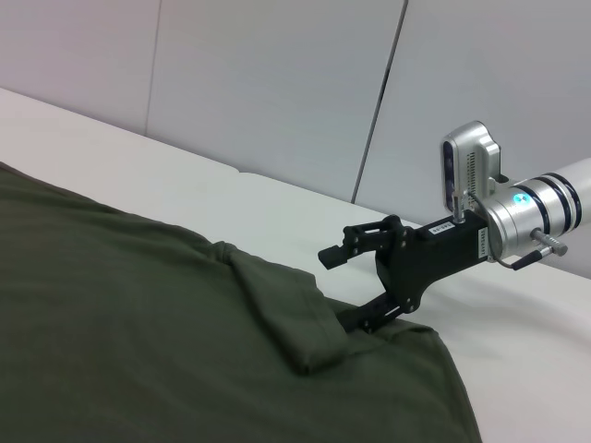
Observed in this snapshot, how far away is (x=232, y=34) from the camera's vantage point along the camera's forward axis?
2.663 feet

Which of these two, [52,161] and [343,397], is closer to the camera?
[343,397]

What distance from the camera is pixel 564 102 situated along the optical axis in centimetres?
66.8

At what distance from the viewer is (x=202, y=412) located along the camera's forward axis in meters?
0.35

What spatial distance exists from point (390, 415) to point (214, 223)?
1.067ft

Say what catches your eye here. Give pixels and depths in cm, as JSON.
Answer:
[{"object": "pale panelled wall", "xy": [277, 82], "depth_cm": 80.4}]

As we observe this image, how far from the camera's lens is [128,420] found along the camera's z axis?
1.087 ft

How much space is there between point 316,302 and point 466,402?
5.92 inches

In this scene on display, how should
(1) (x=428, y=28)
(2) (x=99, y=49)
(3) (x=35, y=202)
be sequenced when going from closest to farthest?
1. (3) (x=35, y=202)
2. (1) (x=428, y=28)
3. (2) (x=99, y=49)

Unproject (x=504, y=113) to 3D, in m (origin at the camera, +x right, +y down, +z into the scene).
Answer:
(0.264, -0.137, 0.696)

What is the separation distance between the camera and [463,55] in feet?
2.28

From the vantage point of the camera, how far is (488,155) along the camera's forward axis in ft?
1.53

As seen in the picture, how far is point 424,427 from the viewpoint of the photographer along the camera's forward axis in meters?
0.38

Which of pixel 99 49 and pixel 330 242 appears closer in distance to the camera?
pixel 330 242

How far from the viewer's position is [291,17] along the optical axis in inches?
30.26

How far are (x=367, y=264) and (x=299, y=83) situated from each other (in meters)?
0.30

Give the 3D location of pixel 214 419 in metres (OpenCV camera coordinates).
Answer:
(-0.046, 0.119, 0.346)

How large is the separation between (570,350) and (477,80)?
0.34 m
